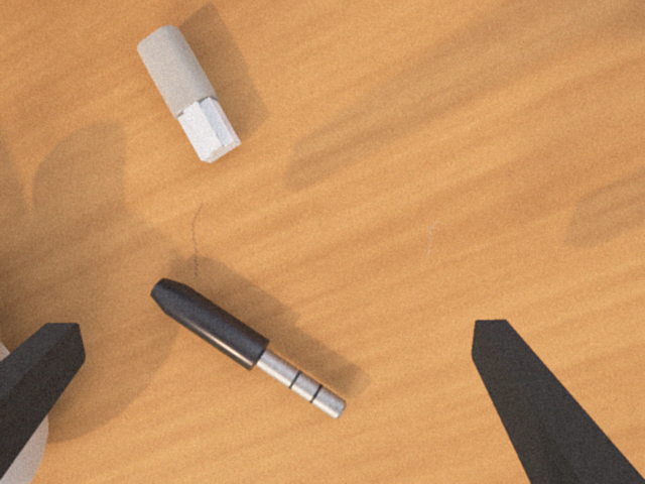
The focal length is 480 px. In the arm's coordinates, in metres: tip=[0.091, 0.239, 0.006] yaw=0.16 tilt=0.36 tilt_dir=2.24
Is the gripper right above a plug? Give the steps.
Plug: at (239, 342)
Going straight down, the gripper lands at: (309, 308)
Error right in the picture ≈ -0.020 m
Error up in the picture ≈ -0.008 m
Picture right, in the arm's axes = (cos(yaw), sin(yaw)) = (cos(0.16), sin(0.16)) = (0.987, 0.159)
Picture up, in the arm's axes = (-sin(yaw), cos(yaw)) = (-0.159, 0.987)
Move = error right · picture right + error up · picture up = -0.020 · (0.987, 0.159) + (-0.008) · (-0.159, 0.987) = (-0.018, -0.011) m
Goal = tip + move = (0.091, 0.239) + (-0.018, -0.011) = (0.073, 0.228) m
Distance to move = √((-0.018)² + (-0.011)²) = 0.021 m
Lined up (within 0.02 m)? 0.021 ≥ 0.02, so no
